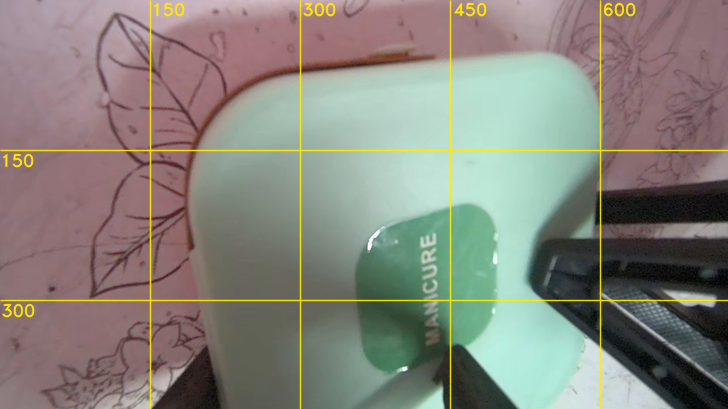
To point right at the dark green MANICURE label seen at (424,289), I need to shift 2 centimeters right and 3 centimeters up.
